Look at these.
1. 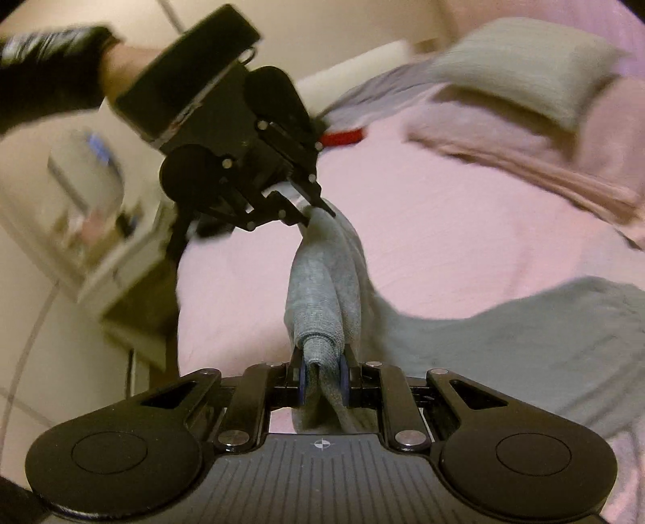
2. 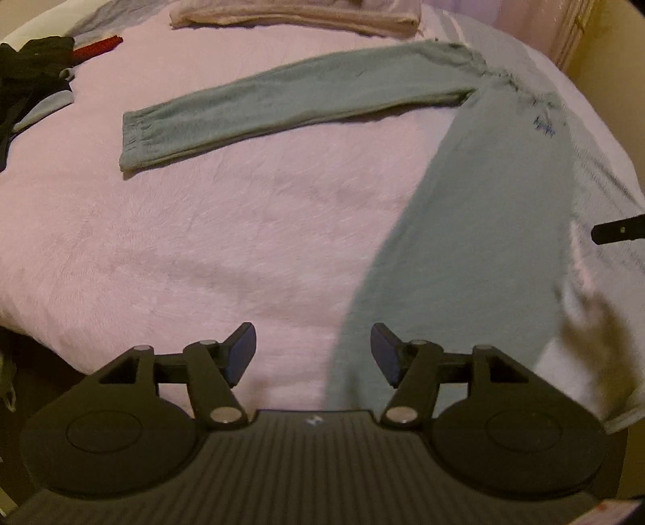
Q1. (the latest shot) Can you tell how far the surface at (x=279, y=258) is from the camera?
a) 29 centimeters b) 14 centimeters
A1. a

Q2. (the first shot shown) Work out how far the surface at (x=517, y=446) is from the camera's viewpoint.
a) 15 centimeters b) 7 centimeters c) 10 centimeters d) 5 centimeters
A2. d

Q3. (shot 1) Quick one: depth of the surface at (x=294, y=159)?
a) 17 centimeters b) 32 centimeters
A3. a

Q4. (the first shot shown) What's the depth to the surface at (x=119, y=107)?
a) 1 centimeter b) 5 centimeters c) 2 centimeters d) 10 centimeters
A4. d

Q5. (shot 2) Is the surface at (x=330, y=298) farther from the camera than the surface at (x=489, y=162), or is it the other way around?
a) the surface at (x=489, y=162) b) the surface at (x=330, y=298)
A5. a

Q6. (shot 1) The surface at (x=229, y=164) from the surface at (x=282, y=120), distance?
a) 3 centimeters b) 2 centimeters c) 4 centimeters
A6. c

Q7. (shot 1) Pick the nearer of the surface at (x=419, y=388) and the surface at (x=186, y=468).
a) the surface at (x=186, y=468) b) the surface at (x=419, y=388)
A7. a

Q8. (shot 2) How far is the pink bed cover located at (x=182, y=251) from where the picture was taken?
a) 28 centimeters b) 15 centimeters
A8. a

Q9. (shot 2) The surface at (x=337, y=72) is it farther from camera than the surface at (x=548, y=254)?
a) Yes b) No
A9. a

